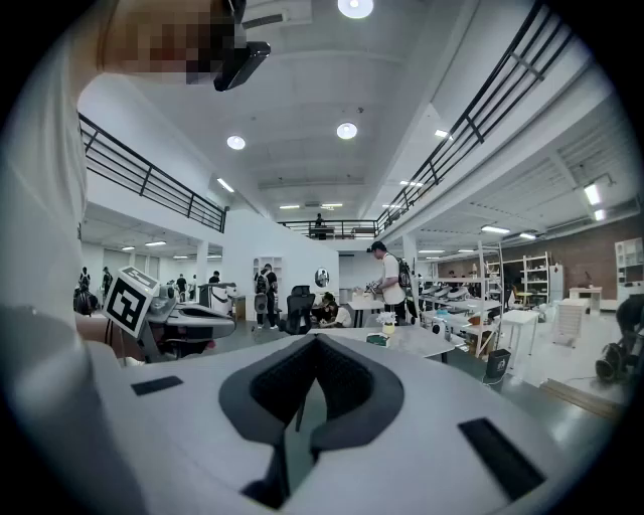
Input: Point to a pale desk, then give the depth in m. Return JSON.
Output: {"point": [429, 345], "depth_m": 0.91}
Input: Check whether the distance from the camera to point <213, 189> is below 3 metres. Return JSON.
Output: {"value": false}
Input: Work out how far point <313, 154> is from the camera's viewpoint. I need it in m. Return JSON.
Output: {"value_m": 5.33}
